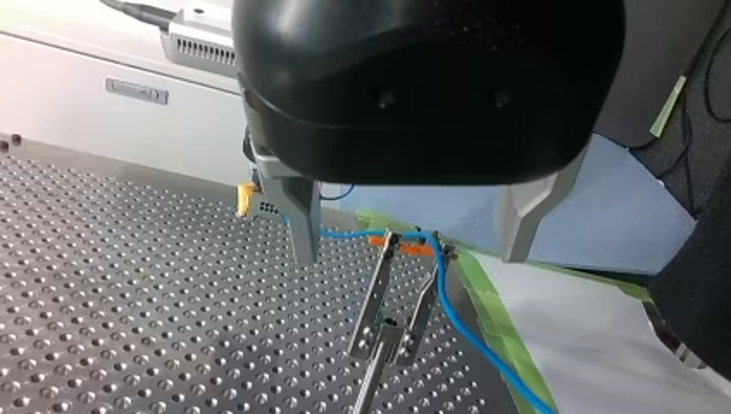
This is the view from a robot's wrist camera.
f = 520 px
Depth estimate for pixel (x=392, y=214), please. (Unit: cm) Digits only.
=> 74.5
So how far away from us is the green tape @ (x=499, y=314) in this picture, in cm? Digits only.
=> 55.7
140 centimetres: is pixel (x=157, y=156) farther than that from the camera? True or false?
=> false
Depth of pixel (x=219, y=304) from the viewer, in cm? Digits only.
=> 43.2
